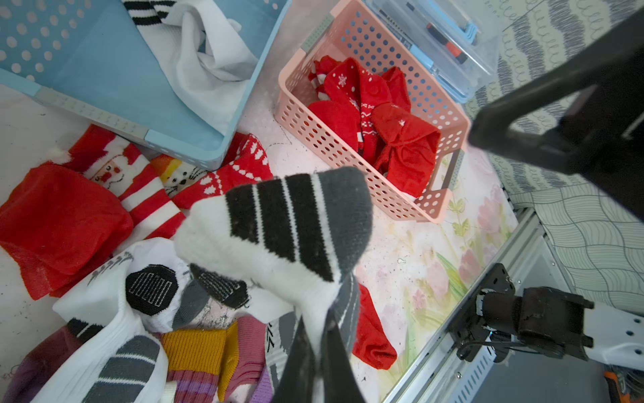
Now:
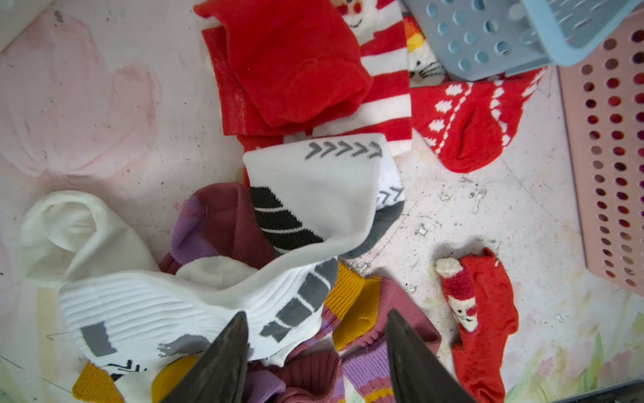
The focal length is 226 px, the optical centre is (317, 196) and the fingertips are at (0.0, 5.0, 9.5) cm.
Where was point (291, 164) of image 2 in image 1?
[81, 294]
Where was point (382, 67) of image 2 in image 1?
[143, 196]
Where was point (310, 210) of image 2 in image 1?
[106, 315]
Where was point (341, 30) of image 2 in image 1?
[98, 194]
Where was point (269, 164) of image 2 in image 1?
[69, 303]
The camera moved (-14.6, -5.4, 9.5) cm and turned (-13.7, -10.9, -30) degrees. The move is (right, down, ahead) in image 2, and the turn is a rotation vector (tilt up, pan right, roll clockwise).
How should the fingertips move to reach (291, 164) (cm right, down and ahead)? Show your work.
In image 1: (81, 294)
Lens distortion: small
With the camera's turn undone = (81, 294) rotated by (13.7, 10.9, 30) degrees = (156, 130)
Disparity in x = 156 − 291 = -135 px
Pixels from centre = 156 − 317 = -161 px
Depth = (focal length × move right − pixels from centre × move ahead) ÷ disparity = (226 × (-14.6) − (-161) × 9.5) ÷ (-135) = (-3299.6 − (-1529.5)) ÷ (-135) = -1770.1 ÷ (-135) = 13.1 cm
Right of the camera ≈ -1.5 cm
Down from the camera ≈ -1.7 cm
Offset = (right, down, depth) − fingertips = (-1.5, -1.7, 13.1) − (0.0, 5.0, 9.5) = (-1.5, -6.7, 3.6) cm
Between the fingers? no
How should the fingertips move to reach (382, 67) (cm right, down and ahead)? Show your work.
In image 1: (143, 196)
Lens distortion: small
With the camera's turn undone = (143, 196) rotated by (13.7, 10.9, 30) degrees = (227, 72)
Disparity in x = 227 − 382 = -155 px
Pixels from centre = 227 − 317 = -90 px
Depth = (focal length × move right − pixels from centre × move ahead) ÷ disparity = (226 × (-14.6) − (-90) × 9.5) ÷ (-155) = (-3299.6 − (-855)) ÷ (-155) = -2444.6 ÷ (-155) = 15.8 cm
Right of the camera ≈ 4.5 cm
Down from the camera ≈ -8.5 cm
Offset = (right, down, depth) − fingertips = (4.5, -8.5, 15.8) − (0.0, 5.0, 9.5) = (4.5, -13.5, 6.3) cm
Between the fingers? no
